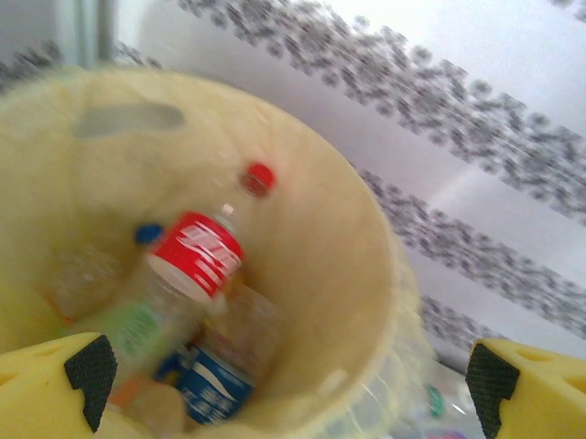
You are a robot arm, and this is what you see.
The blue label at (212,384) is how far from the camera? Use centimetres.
About 31.3 centimetres.

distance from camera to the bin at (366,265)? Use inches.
About 10.3 inches.

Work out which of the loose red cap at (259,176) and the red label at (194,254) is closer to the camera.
The red label.

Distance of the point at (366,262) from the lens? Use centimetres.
About 26.3 centimetres.

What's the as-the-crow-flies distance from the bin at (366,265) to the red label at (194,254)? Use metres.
About 0.126 metres.

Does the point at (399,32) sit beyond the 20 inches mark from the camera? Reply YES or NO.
NO.

